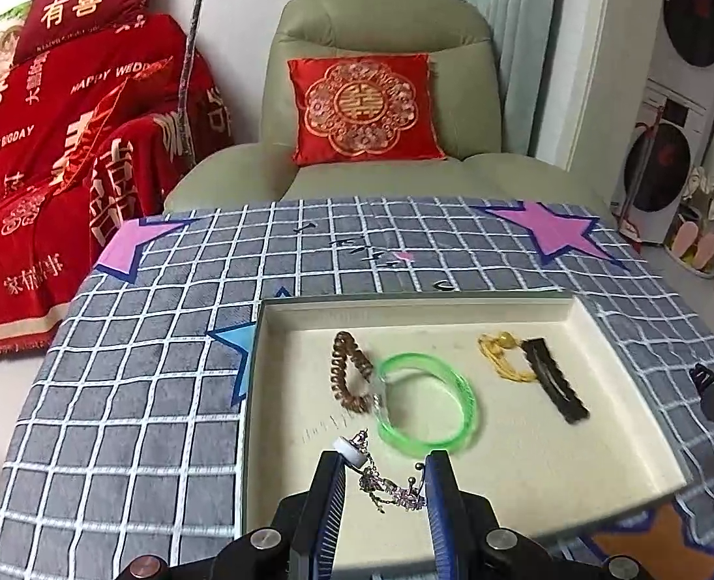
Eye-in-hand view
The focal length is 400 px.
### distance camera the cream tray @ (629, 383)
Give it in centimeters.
Around 26.3 centimeters.

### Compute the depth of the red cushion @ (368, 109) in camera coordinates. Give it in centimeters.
Roughly 103.2 centimeters from the viewpoint.

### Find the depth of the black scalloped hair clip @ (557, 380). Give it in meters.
Around 0.285 meters.

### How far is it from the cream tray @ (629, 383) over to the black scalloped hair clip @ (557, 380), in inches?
It's about 2.5 inches.

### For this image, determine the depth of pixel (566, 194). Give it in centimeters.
Estimated at 81.1 centimeters.

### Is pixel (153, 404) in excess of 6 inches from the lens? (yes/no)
yes

